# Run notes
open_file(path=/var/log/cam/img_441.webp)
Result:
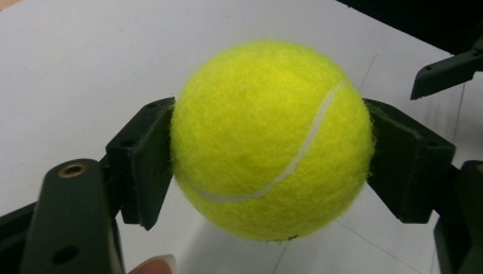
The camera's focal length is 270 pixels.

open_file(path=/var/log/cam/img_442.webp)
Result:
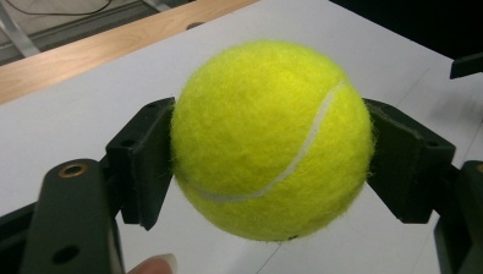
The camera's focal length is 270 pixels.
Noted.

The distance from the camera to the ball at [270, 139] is 3.0 inches.
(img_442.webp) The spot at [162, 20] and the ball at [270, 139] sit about 17.9 inches from each other.
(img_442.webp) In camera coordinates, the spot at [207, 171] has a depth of 3.2 inches.
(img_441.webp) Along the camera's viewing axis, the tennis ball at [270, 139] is 3.0 inches out.
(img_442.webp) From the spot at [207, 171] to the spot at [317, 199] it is 1.4 inches.
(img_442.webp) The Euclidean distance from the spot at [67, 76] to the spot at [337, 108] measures 14.9 inches.
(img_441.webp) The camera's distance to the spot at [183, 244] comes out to 6.3 inches.
